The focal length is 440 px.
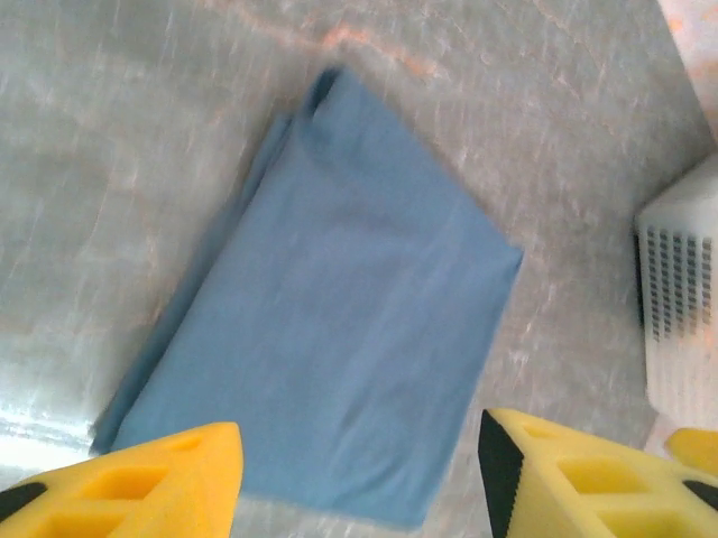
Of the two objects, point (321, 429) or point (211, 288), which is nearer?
point (211, 288)

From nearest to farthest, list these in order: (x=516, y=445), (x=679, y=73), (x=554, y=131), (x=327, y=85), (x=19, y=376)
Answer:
1. (x=516, y=445)
2. (x=19, y=376)
3. (x=327, y=85)
4. (x=554, y=131)
5. (x=679, y=73)

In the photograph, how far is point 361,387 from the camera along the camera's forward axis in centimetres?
26.7

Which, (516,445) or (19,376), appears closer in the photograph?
(516,445)

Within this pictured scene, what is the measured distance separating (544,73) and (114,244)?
34.0 cm

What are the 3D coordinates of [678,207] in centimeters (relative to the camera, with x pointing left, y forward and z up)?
(-31.6, 42.5, 6.1)

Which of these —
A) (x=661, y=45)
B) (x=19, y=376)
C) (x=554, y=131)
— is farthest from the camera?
(x=661, y=45)

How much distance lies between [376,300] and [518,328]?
0.618 feet

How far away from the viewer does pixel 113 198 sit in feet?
0.69

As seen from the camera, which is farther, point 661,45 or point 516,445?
point 661,45

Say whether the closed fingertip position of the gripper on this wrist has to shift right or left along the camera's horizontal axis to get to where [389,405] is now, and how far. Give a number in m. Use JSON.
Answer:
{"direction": "right", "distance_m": 0.022}

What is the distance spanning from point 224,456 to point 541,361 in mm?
402

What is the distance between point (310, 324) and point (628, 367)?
1.517 feet

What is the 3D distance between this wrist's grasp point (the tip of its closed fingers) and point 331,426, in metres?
0.17

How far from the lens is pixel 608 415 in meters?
0.52

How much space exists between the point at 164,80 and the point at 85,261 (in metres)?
0.10

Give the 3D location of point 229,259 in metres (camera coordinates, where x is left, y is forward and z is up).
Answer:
(0.064, 0.229, 0.006)

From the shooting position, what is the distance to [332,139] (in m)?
0.24

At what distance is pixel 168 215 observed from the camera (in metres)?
0.22

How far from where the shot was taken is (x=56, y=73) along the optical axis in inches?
7.45

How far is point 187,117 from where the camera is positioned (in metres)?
0.22

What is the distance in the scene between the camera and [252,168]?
0.24m

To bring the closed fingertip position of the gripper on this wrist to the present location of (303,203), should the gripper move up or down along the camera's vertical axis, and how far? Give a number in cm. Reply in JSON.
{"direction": "up", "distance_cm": 7.1}

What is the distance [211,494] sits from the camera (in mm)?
77

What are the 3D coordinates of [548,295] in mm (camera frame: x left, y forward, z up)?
(-182, 412, -24)

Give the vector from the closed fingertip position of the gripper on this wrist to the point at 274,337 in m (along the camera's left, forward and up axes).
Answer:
(0.044, 0.144, -0.002)

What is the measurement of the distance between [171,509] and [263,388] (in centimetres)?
17.8
